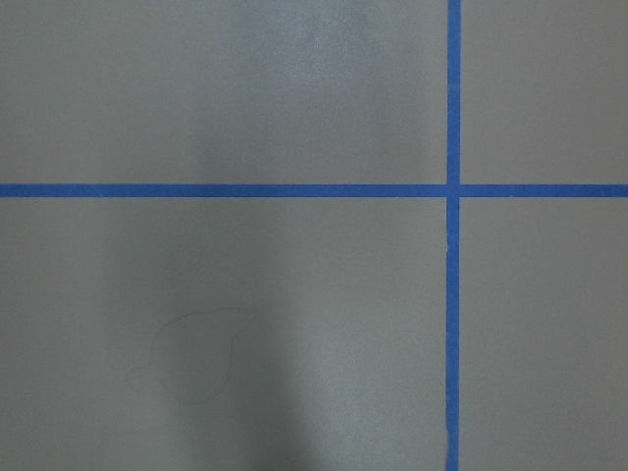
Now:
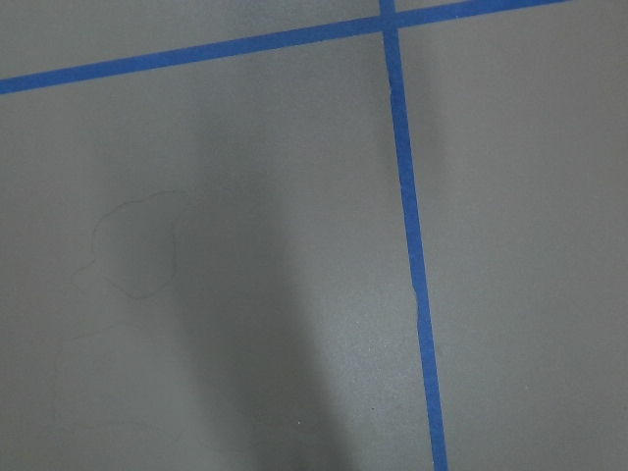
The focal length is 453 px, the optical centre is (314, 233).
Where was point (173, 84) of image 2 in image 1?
[255, 213]
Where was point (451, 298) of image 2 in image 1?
[479, 440]
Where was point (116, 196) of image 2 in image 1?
[184, 305]
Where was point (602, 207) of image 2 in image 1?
[619, 375]
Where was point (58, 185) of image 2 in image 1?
[130, 287]
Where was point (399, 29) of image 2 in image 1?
[461, 198]
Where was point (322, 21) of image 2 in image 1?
[396, 180]
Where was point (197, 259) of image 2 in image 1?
[250, 373]
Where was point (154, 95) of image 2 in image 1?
[236, 220]
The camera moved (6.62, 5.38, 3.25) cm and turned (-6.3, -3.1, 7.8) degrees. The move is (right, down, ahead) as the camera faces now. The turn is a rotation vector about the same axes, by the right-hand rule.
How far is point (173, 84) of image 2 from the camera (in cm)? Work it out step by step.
In image 1: (255, 213)
Lens distortion: small
Without the rotation = (255, 213) rotated by (6.3, 3.1, -7.8) degrees = (274, 170)
Disparity in x = 274 - 173 = 101 px
Pixels from centre = 274 - 314 = -40 px
Depth = (focal length · move right - pixels from centre · move ahead) / disparity = (453 · 6.62 - (-40) · 3.25) / 101 = (2998.86 - (-130)) / 101 = 3128.86 / 101 = 31.0 cm
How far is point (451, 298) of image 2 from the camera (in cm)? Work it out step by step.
In image 1: (479, 440)
Lens distortion: small
Without the rotation = (479, 440) rotated by (6.3, 3.1, -7.8) degrees = (523, 361)
Disparity in x = 523 - 451 = 72 px
Pixels from centre = 523 - 314 = 209 px
Depth = (focal length · move right - pixels from centre · move ahead) / disparity = (453 · 6.62 - 209 · 3.25) / 72 = (2998.86 - 679.25) / 72 = 2319.61 / 72 = 32.2 cm
